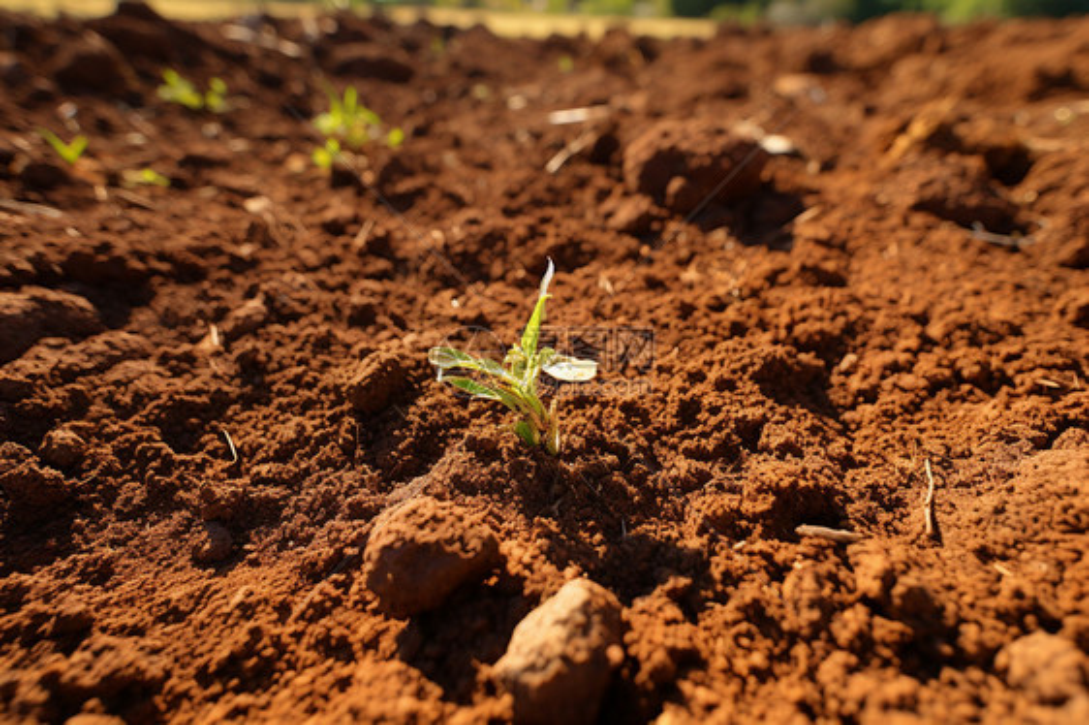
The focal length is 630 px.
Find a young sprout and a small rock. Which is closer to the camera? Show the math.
Young sprout: at (518, 377), depth ≈ 28.3 cm
Small rock: at (692, 163), depth ≈ 41.7 cm
Compare the depths: 28.3 < 41.7
Closer: young sprout
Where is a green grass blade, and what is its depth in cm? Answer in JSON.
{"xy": [537, 316], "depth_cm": 27.0}
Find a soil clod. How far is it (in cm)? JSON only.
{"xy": [427, 555], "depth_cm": 23.0}
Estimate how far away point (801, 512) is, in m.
0.261
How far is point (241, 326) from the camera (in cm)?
34.7
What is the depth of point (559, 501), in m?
0.270
